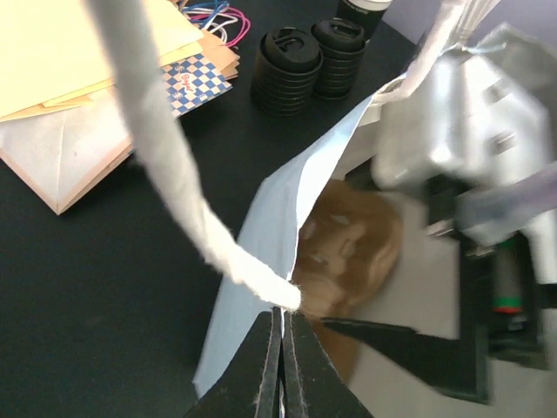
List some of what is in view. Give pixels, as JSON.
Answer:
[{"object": "white bag", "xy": [274, 218]}]

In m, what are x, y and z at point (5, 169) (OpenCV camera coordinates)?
(-0.318, -0.049, 0.391)

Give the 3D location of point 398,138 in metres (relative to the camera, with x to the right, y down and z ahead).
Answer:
(0.039, -0.024, 0.111)

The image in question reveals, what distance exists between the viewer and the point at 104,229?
0.38 metres

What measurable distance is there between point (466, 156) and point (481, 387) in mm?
79

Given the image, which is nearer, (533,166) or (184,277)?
(533,166)

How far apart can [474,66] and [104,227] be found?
0.39m

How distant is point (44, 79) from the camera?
0.36m

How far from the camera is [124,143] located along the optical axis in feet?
1.28

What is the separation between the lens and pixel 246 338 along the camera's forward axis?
0.07m

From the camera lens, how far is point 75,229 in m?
0.38

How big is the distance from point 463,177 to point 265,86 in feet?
1.35

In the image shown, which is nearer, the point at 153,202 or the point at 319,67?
the point at 153,202

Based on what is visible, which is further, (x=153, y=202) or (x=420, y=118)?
(x=153, y=202)

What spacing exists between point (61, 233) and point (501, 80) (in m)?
0.41

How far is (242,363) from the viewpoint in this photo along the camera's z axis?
0.06 metres

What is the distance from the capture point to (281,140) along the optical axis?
48.6 centimetres

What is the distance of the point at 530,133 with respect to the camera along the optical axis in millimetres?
104
